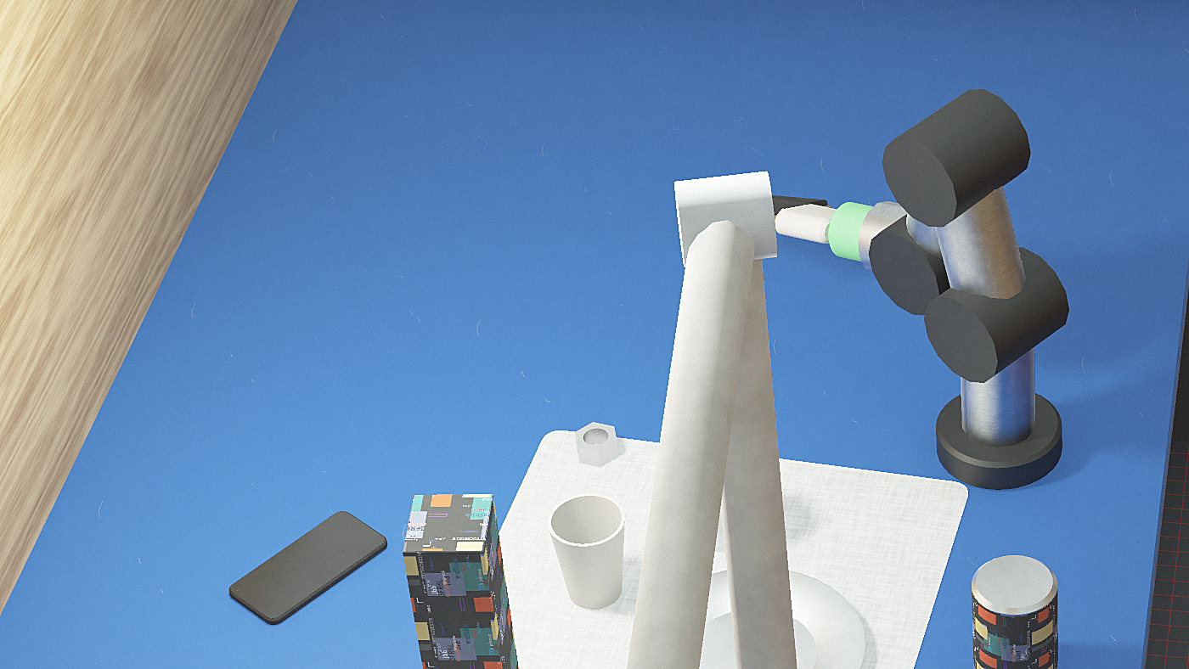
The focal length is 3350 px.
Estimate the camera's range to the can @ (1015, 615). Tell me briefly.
Approximately 9.4 feet.
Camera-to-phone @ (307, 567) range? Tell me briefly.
Maybe 10.3 feet.
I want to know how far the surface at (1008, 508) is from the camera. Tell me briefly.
I'd say 10.2 feet.
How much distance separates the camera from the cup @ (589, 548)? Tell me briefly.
The cup @ (589, 548) sits about 9.9 feet away.
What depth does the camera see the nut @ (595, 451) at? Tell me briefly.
Looks like 10.5 feet.
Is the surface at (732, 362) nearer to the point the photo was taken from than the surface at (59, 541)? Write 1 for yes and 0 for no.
1
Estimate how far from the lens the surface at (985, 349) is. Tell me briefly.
10.0 feet, roughly.
